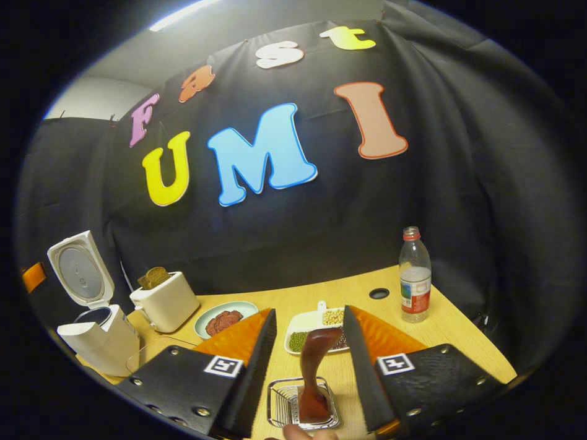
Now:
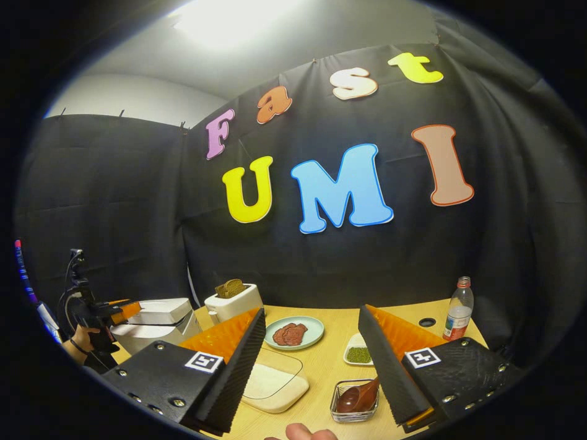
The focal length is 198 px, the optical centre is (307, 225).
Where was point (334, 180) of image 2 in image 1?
[251, 143]
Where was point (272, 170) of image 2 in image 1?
[189, 145]
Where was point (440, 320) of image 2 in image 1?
[394, 290]
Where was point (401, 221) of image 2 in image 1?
[327, 179]
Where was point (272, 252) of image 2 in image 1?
[194, 234]
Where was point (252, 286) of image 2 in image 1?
[177, 274]
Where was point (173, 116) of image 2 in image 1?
[106, 110]
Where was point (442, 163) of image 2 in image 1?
[368, 116]
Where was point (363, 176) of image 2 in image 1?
[281, 135]
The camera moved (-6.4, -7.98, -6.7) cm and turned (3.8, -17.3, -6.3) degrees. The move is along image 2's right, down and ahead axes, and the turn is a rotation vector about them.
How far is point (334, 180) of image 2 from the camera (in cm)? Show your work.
Same point in image 1: (251, 143)
Lens distortion: too large to triangulate
Depth by eye ≈ 66.8 cm
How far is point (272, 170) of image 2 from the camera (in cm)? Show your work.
Same point in image 1: (189, 145)
Lens distortion: too large to triangulate
Depth by eye ≈ 79.7 cm
